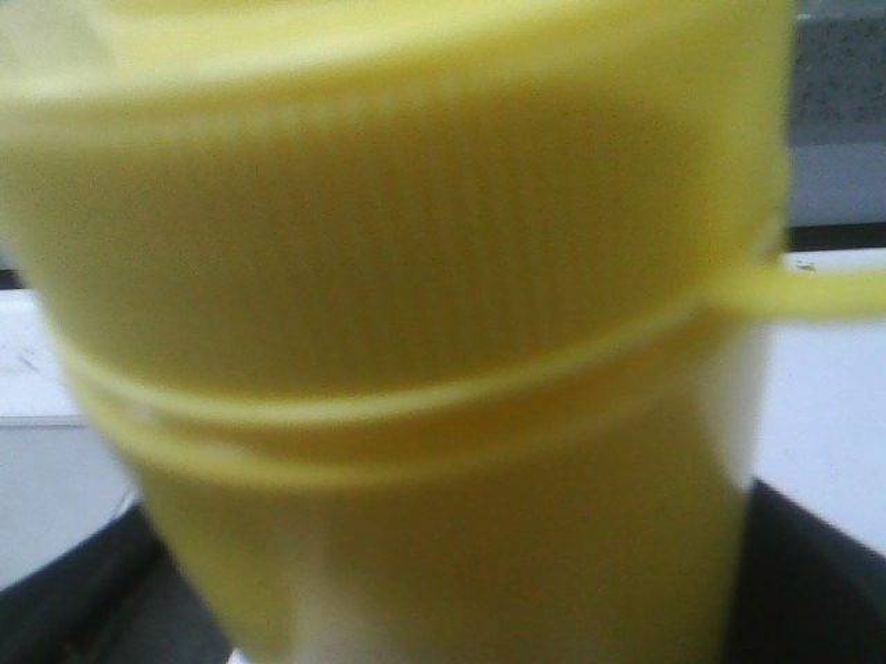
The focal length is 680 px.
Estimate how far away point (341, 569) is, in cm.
10.0
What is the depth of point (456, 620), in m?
0.09
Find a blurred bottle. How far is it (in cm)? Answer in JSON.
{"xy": [416, 277], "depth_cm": 19.6}
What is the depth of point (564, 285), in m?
0.20
